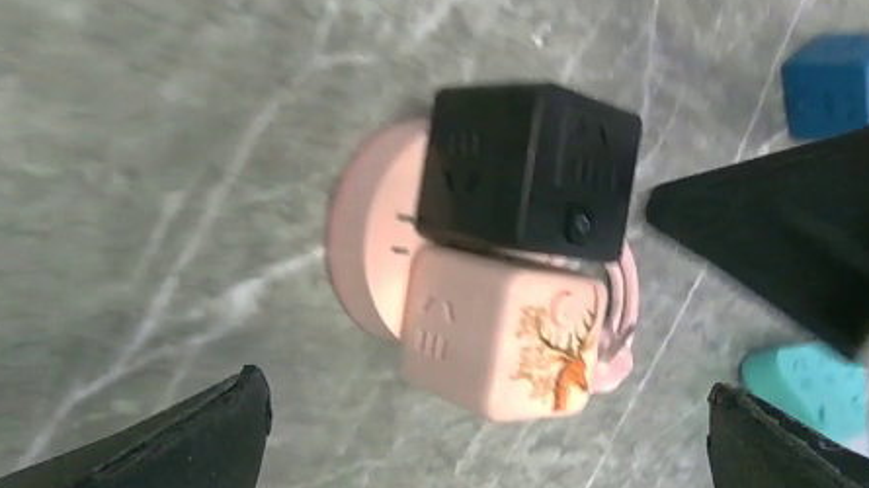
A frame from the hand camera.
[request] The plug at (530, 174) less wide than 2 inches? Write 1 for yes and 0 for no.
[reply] 0
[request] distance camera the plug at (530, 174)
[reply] 257 millimetres or so.
